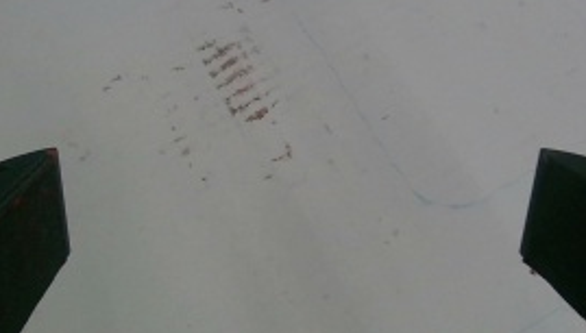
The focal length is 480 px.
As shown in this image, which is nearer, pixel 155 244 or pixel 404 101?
pixel 155 244

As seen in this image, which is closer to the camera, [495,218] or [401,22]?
[495,218]

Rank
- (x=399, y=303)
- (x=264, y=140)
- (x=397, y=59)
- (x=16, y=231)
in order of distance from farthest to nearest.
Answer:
1. (x=397, y=59)
2. (x=264, y=140)
3. (x=399, y=303)
4. (x=16, y=231)

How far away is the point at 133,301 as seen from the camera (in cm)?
28.2

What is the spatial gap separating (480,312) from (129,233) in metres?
0.214

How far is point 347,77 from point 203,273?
0.535 ft

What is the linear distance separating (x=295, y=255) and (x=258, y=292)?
3.1 cm

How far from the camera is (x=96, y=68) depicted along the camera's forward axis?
32.6 cm

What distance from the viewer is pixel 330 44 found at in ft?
1.115

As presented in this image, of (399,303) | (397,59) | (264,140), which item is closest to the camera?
(399,303)

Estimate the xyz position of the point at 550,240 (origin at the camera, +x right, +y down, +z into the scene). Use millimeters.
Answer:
(48, 14, 95)

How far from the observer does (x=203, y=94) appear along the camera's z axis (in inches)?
12.74

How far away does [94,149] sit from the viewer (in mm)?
308

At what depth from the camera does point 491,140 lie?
0.323 metres

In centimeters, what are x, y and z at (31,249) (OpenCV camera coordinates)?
(-4.4, 1.4, 7.6)

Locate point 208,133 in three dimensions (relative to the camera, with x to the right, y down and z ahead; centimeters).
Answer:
(-5.8, -2.2, 31.5)

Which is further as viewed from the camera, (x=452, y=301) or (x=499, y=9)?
(x=499, y=9)

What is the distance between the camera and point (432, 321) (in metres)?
0.288

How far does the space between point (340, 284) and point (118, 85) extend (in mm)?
200

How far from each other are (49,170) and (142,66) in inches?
10.45

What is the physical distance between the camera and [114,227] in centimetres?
29.4

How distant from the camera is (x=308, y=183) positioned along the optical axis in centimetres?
30.8

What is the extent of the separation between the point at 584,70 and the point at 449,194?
13.6cm
